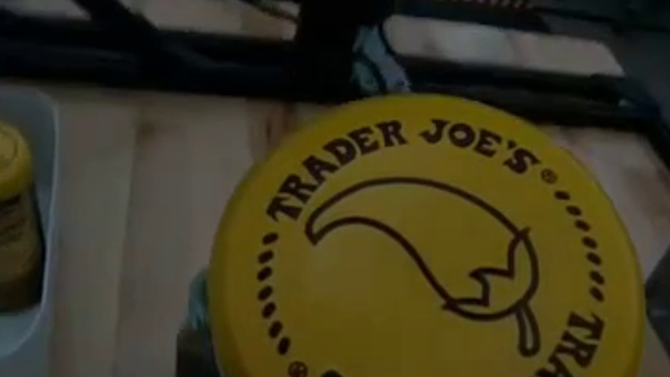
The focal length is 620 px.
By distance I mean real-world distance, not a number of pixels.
The Euclidean distance from the point at column 611, row 282 to the point at column 149, row 376 measures 13 inches.
The distance between the lens and the lid at column 427, row 296 is 3 inches.
The estimated depth of the point at column 212, row 113 from the camera is 22 inches.
From the camera's viewpoint, the farther of the point at column 360, row 73 and the point at column 611, row 282 is the point at column 360, row 73.
